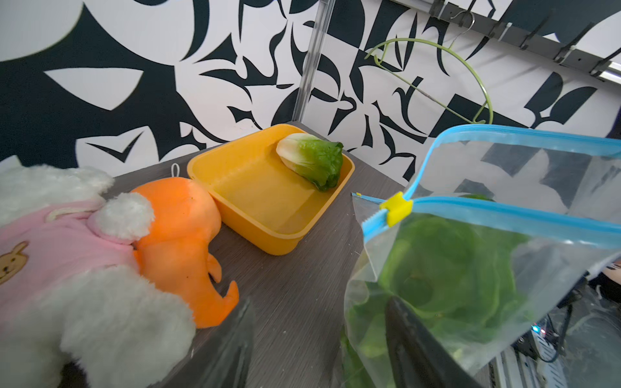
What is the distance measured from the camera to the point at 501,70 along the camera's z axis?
566 millimetres

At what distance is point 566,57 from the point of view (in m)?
0.486

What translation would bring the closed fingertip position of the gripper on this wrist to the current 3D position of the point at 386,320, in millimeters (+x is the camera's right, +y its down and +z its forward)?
(32, 7, 4)

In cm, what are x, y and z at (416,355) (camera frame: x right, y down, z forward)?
(3.2, 5.1, 6.9)

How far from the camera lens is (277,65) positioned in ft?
2.165

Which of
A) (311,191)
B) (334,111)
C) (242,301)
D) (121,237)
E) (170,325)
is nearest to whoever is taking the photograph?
(242,301)

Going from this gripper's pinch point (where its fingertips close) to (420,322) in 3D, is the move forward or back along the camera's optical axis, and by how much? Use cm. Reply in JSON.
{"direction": "back", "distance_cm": 1.8}

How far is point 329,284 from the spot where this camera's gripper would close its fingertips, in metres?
0.303

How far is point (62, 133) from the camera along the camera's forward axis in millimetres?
317

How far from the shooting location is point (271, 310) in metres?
0.313

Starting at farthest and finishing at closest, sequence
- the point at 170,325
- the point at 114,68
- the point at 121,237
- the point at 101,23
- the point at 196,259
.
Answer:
the point at 114,68
the point at 101,23
the point at 196,259
the point at 121,237
the point at 170,325

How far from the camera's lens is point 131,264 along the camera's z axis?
22.9 centimetres

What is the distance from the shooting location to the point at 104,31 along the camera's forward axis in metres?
0.307

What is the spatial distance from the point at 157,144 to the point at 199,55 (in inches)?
7.49

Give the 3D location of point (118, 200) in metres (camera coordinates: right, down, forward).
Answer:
(-0.207, 0.014, 0.227)

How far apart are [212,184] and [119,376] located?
1.073 ft

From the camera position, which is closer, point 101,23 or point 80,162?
point 101,23

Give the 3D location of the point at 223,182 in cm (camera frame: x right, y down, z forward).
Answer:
(-19.9, -0.9, 46.4)

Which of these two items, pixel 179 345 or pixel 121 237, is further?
pixel 121 237

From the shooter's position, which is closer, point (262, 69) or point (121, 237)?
point (121, 237)

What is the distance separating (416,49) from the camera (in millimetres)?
633

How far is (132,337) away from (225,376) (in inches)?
5.65

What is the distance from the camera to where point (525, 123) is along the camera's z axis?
0.584m

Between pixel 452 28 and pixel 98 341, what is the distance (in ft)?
2.750

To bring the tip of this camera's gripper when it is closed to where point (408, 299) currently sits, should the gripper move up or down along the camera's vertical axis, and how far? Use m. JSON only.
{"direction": "down", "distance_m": 0.030}

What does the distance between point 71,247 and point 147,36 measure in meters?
0.323

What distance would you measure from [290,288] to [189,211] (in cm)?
18.5
